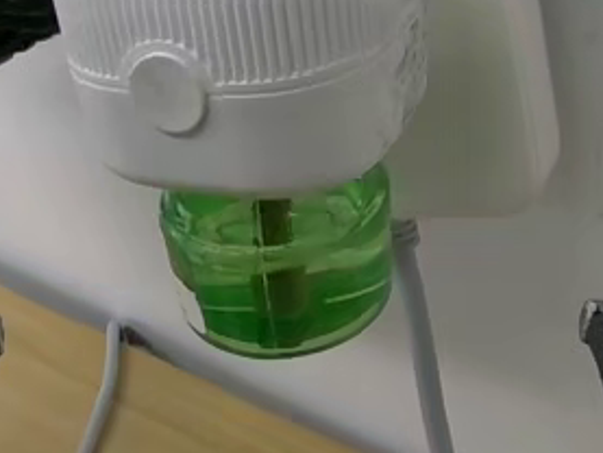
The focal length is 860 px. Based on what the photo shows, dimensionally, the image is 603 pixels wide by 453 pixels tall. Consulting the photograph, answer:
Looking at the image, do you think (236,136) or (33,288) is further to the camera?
(33,288)

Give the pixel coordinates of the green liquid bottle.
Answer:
(277, 260)

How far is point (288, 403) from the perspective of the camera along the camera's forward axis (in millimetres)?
431

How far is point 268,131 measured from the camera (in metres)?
0.11

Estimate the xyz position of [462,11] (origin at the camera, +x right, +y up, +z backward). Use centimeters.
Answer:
(3.3, 4.4, -17.8)

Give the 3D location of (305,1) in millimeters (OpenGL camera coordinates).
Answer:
(0, 28, -106)

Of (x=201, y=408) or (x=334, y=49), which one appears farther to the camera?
(x=201, y=408)

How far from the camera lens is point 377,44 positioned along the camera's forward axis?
0.12 meters

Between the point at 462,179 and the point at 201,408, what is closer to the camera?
the point at 462,179

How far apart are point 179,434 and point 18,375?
4.95 inches

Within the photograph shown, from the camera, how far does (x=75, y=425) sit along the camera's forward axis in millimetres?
438

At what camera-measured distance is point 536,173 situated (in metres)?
0.20

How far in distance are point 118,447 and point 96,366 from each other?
67 millimetres

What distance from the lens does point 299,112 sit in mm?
112

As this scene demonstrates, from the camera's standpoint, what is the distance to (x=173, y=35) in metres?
0.11

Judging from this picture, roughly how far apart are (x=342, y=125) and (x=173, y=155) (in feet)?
0.08

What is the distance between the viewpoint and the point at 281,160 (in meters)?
0.12

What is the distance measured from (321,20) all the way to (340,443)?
1.053ft
